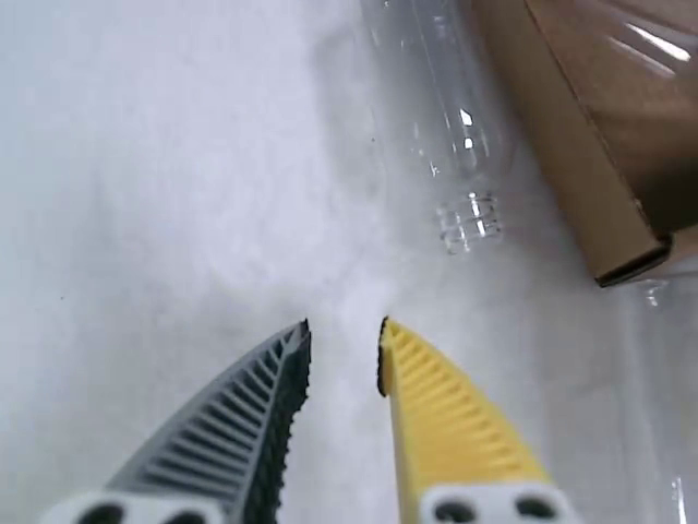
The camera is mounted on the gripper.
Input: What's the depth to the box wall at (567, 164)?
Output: Approx. 15.7 centimeters.
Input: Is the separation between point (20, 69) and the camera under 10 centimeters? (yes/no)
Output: No.
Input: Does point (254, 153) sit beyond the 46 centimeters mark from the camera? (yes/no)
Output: No.
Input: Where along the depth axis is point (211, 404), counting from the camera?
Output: Approx. 9.8 centimeters.
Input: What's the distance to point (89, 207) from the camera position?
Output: Approx. 21.9 centimeters.
